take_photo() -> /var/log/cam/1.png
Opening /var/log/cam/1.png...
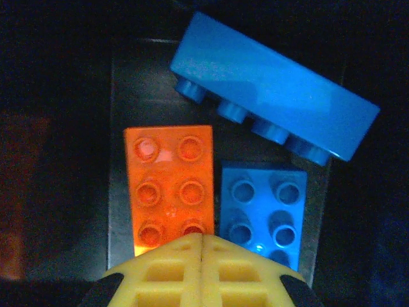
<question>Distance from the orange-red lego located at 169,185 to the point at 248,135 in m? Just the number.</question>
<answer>0.045</answer>
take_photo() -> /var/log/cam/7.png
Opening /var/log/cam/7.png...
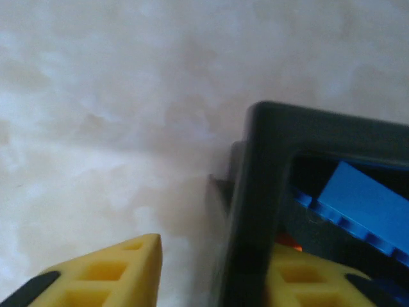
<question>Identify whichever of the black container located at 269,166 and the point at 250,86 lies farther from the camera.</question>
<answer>point at 250,86</answer>
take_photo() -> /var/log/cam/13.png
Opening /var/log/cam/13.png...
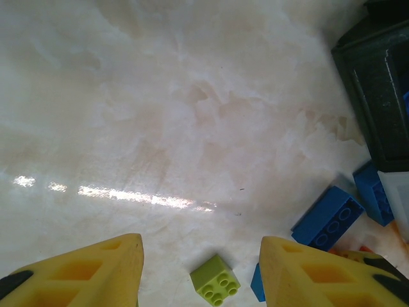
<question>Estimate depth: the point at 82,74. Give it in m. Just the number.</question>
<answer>0.144</answer>
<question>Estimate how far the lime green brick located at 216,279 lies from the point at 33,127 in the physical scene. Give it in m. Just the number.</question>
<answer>0.178</answer>
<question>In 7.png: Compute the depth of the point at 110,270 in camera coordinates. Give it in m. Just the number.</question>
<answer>0.071</answer>
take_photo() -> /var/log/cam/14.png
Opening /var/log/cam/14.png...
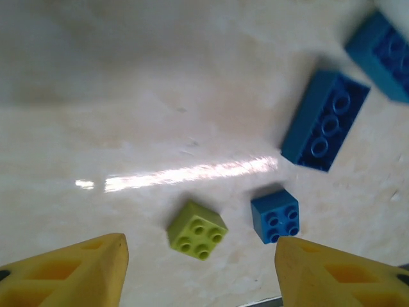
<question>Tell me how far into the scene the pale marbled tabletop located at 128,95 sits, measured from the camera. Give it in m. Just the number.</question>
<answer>0.149</answer>
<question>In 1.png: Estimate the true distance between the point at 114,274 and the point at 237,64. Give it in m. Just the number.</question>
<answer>0.073</answer>
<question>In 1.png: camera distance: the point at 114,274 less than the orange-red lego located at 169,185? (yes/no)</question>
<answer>Yes</answer>
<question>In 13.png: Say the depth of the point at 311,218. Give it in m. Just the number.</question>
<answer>0.239</answer>
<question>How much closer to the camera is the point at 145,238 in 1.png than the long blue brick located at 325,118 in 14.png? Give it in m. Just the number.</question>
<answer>0.074</answer>
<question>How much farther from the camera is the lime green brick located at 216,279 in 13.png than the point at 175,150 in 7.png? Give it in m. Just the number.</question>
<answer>0.083</answer>
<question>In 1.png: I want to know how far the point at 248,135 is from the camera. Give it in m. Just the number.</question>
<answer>0.116</answer>
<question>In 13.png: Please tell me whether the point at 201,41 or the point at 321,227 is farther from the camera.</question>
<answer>point at 321,227</answer>
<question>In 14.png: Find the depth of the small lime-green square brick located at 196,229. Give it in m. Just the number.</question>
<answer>0.175</answer>
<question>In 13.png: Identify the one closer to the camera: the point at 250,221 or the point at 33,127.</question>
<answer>point at 33,127</answer>
